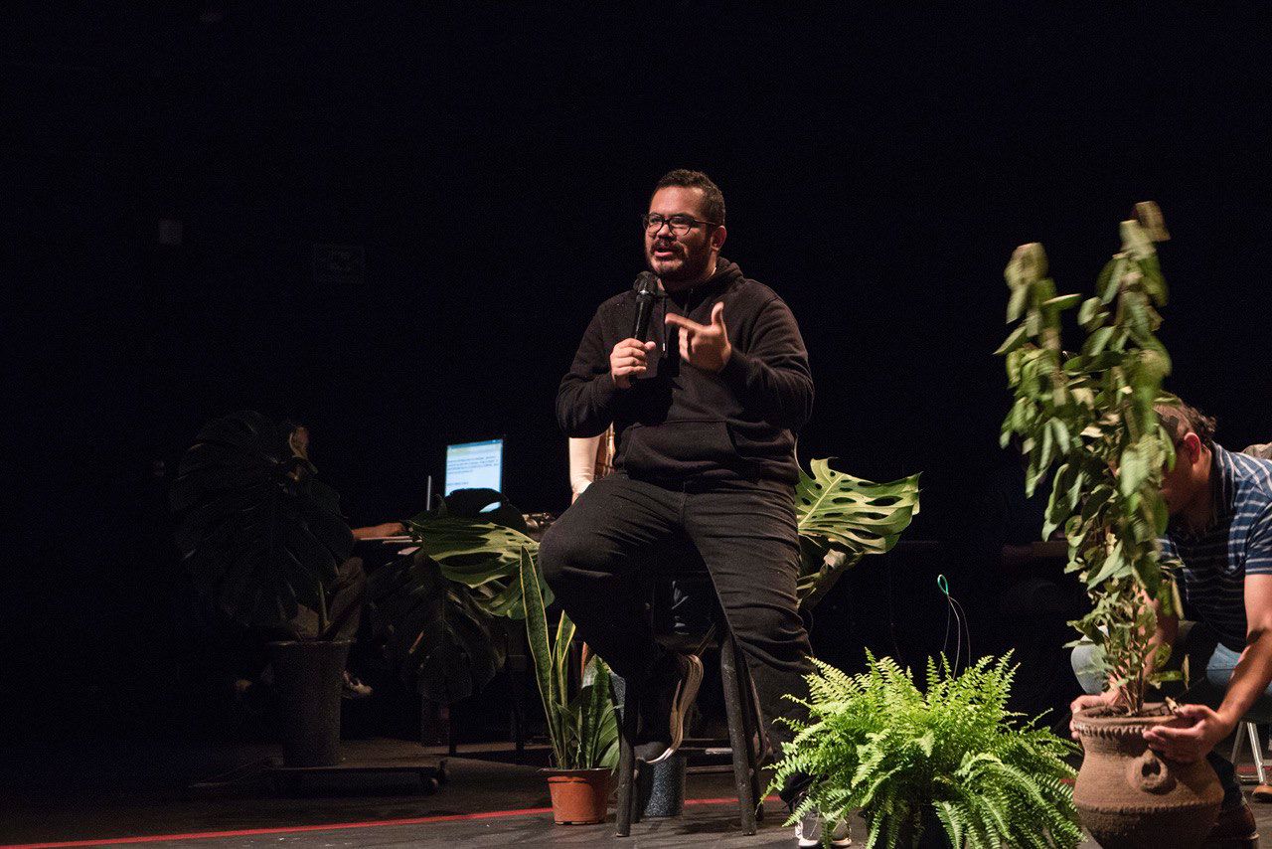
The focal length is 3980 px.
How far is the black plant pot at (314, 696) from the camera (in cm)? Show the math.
Opposite edges: (309, 641), (307, 767)
True size ~ 32.3 cm
Size in pixels = sqrt((309 - 307)**2 + (767 - 641)**2) = 126 px
Depth = focal length * true size / size in pixels = 3980 * 32.3 / 126 = 1020.3 cm
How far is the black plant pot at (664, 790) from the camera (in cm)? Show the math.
Opposite edges: (671, 755), (670, 818)
True size ~ 14.5 cm
Size in pixels = sqrt((671 - 670)**2 + (818 - 755)**2) = 63 px
Depth = focal length * true size / size in pixels = 3980 * 14.5 / 63 = 916.0 cm
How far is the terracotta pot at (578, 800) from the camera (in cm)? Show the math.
Opposite edges: (543, 773), (611, 773)
True size ~ 15.7 cm
Size in pixels = 611 - 543 = 68 px
Depth = focal length * true size / size in pixels = 3980 * 15.7 / 68 = 918.9 cm
